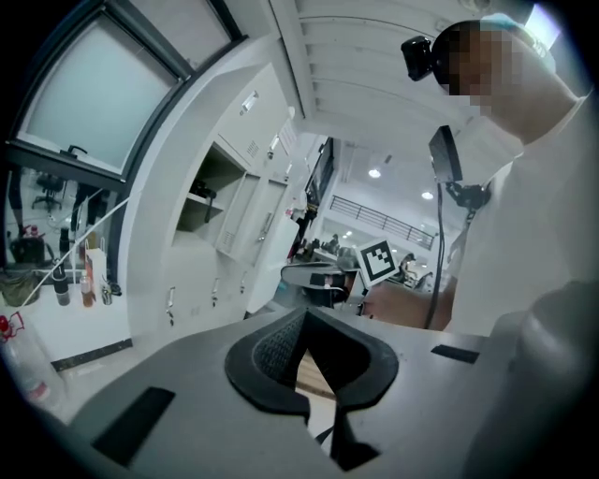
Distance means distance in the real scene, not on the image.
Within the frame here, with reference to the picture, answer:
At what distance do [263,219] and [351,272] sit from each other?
1.632 feet

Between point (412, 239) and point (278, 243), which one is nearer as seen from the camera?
point (278, 243)

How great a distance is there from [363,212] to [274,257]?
17.681 ft

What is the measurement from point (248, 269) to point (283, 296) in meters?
1.124

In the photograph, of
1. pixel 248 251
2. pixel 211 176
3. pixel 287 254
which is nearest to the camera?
pixel 248 251

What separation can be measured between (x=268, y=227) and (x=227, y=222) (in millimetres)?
228

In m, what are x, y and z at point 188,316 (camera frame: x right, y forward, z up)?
(-0.592, 0.569, -0.409)

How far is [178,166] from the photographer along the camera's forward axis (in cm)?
39.6

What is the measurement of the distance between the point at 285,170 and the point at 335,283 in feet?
3.219

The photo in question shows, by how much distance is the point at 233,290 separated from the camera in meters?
0.930

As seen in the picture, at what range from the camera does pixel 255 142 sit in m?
0.605

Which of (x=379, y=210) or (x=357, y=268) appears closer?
(x=357, y=268)

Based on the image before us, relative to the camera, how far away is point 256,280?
124.7 centimetres

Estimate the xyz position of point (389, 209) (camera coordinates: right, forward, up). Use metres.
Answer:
(3.846, 5.516, 1.308)

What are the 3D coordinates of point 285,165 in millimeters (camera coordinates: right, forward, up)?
(-114, 960, 541)

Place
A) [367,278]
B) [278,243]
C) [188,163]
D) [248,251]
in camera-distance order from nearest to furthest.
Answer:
1. [367,278]
2. [188,163]
3. [248,251]
4. [278,243]

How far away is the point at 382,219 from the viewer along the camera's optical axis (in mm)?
5603

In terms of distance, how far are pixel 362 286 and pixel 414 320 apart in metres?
0.136

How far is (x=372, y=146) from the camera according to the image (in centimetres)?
155.8

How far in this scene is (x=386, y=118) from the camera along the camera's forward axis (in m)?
1.297

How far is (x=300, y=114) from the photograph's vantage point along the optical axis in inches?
61.28

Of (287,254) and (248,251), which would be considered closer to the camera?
(248,251)

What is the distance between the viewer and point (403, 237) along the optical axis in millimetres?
5460
